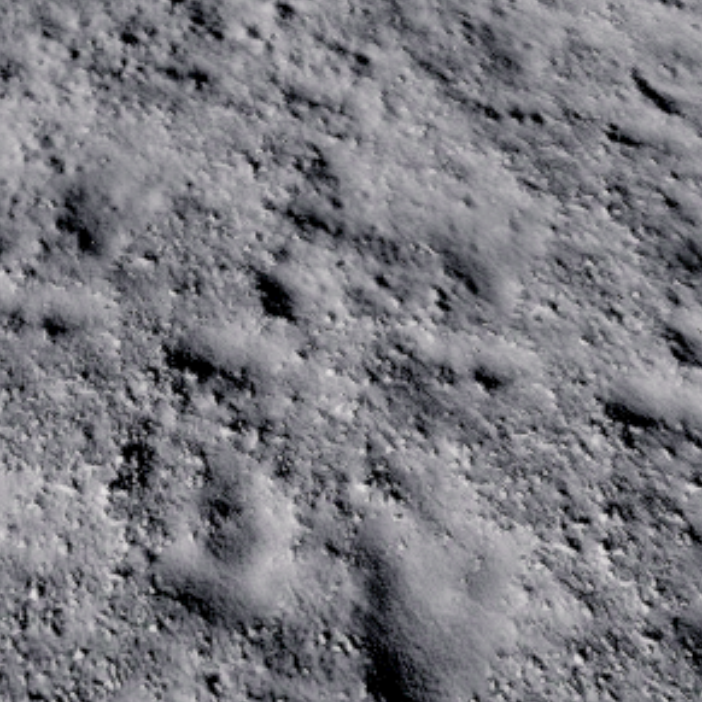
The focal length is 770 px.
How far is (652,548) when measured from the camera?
608 centimetres

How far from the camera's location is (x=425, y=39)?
1070 cm

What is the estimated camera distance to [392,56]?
1048 cm

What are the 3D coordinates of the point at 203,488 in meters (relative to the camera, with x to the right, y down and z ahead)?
(-1.15, 1.13, 6.83)

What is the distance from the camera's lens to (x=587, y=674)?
18.3 ft

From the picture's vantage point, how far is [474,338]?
7.52m

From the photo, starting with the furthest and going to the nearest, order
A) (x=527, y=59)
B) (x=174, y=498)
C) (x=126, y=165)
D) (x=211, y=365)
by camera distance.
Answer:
(x=527, y=59) > (x=126, y=165) > (x=211, y=365) > (x=174, y=498)

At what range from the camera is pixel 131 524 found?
6699 millimetres

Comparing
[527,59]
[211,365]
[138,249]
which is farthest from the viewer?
[527,59]

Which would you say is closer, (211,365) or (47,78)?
(211,365)

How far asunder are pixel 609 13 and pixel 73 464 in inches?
371

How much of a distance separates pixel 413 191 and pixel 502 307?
196cm

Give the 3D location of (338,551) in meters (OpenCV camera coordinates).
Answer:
(-0.04, 1.59, 6.37)

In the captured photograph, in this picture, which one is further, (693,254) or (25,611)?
(693,254)

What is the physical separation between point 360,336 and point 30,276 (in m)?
3.38

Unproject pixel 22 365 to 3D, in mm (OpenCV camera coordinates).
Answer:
(-2881, 112, 7766)

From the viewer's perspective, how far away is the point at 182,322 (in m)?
7.93

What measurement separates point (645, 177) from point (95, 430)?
6.49 metres

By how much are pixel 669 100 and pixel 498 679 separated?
7694mm

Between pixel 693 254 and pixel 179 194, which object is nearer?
pixel 693 254

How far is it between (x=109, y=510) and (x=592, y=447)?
160 inches

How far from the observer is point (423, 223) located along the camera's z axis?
28.0 feet

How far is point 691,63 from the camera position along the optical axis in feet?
33.1
